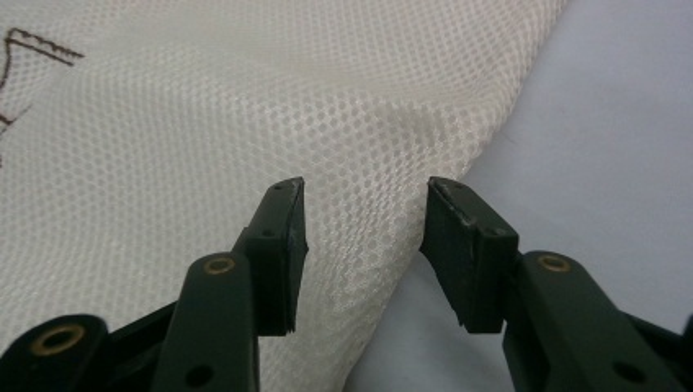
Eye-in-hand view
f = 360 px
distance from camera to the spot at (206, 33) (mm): 174
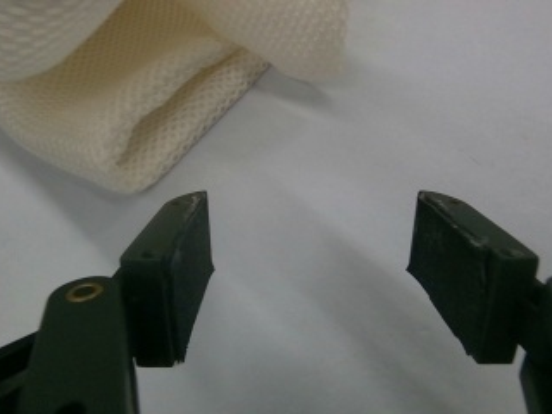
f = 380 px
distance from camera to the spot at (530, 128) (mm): 151
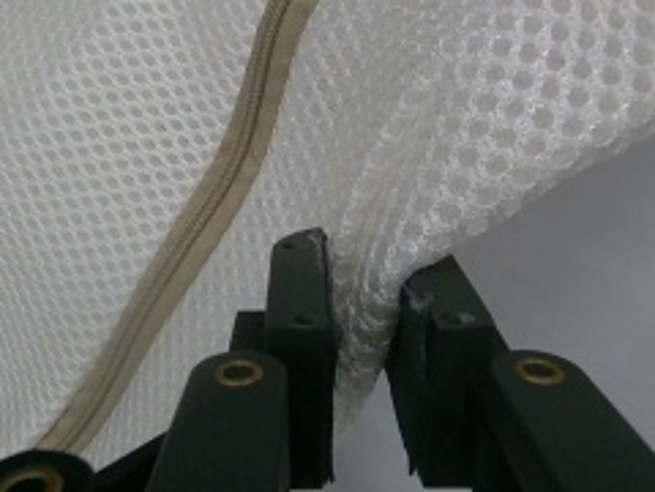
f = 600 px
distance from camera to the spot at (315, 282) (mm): 88
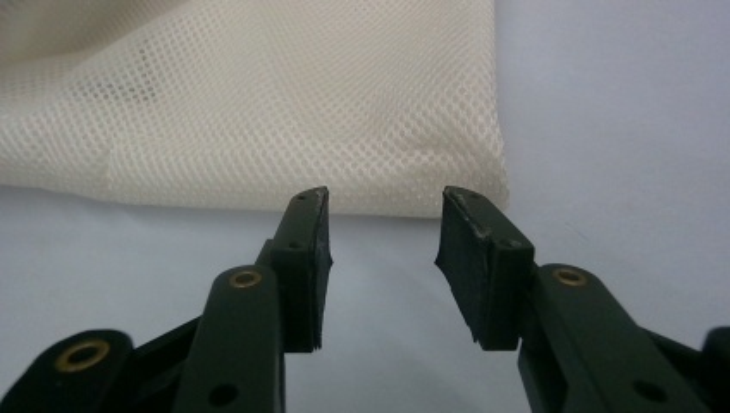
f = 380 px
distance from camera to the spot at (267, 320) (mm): 58
